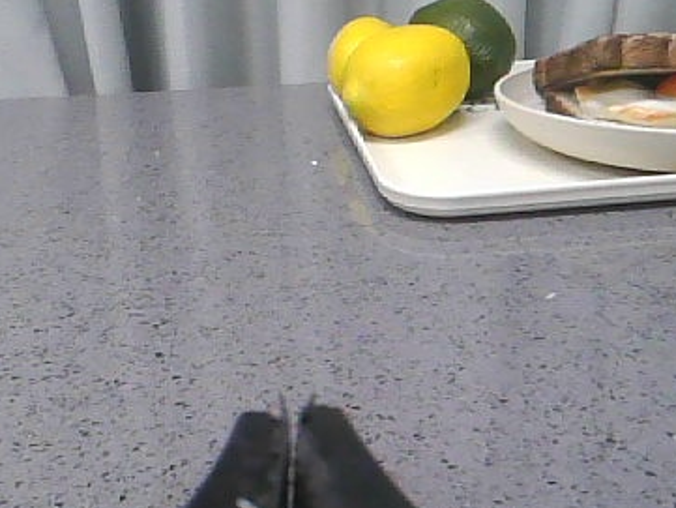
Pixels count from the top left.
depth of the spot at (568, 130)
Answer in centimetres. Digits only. 45.9
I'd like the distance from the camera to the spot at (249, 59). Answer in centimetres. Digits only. 73.6
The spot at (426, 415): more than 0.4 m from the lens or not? No
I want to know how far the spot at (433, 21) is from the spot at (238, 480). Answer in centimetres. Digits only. 53.6
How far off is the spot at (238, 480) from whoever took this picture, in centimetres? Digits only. 9.9
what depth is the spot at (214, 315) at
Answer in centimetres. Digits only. 34.4
